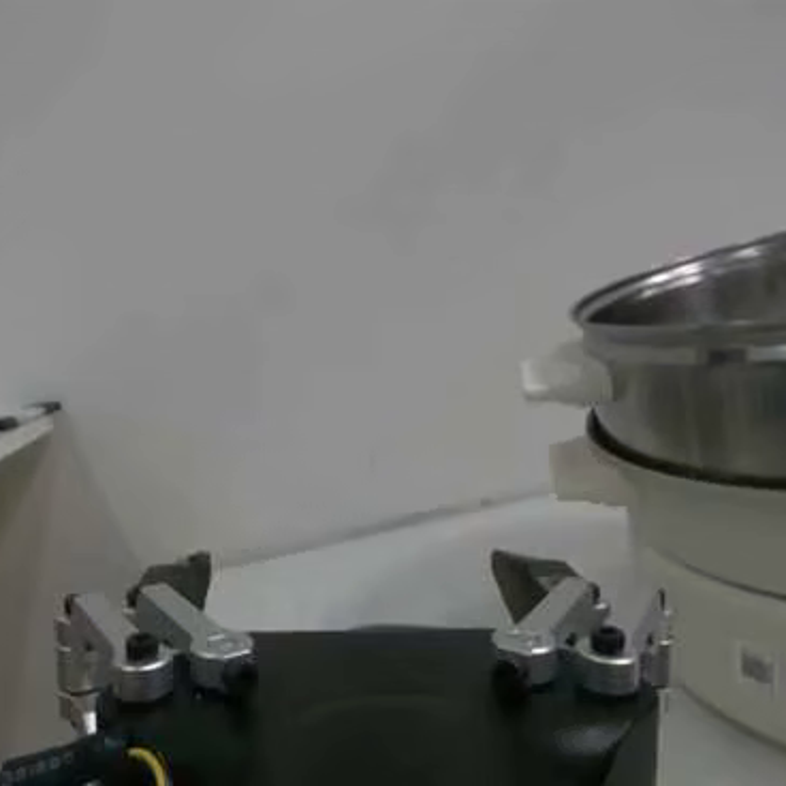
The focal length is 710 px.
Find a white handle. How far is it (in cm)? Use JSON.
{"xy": [569, 376], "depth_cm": 37.9}
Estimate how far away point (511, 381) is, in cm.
70.4
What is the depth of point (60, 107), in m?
0.680
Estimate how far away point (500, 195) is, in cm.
66.7
